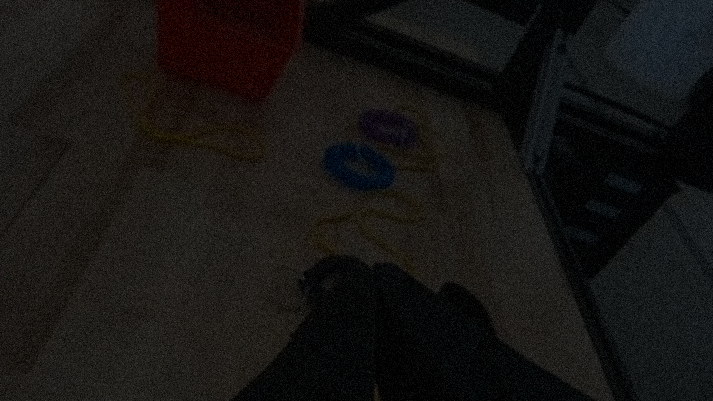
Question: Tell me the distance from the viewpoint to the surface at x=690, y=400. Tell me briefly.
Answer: Roughly 177.1 centimetres from the viewpoint.

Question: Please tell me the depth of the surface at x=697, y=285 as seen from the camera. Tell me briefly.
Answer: Looks like 233.5 centimetres.

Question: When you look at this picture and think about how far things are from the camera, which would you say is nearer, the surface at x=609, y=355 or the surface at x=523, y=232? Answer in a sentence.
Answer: The surface at x=609, y=355 is nearer.

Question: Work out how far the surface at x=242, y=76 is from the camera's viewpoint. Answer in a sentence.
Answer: I'd say 45.2 centimetres.

